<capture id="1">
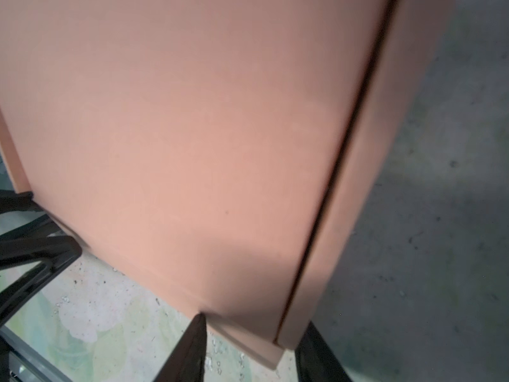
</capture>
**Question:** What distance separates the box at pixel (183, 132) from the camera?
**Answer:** 5.5 centimetres

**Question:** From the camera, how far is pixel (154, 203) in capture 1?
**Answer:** 6.9 centimetres

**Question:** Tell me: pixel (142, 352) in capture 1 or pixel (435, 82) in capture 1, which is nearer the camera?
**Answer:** Pixel (435, 82) in capture 1

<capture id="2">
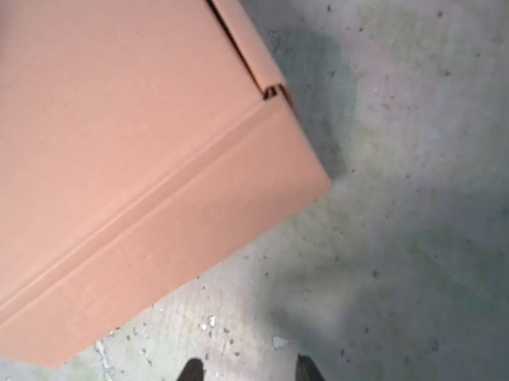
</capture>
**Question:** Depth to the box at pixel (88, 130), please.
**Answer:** 9.5 centimetres

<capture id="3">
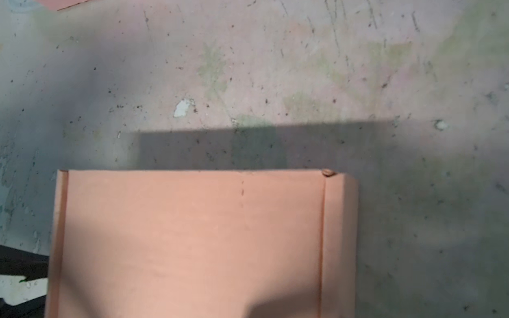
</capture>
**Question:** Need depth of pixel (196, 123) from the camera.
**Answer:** 17.9 centimetres

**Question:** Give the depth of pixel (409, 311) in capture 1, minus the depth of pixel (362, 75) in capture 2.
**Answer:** -2.4 centimetres

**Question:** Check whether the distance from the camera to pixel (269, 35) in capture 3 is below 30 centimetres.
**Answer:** Yes

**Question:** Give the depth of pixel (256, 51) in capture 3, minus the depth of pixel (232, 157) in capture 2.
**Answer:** 7.4 centimetres

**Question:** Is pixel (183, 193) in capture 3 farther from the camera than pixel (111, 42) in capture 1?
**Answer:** Yes

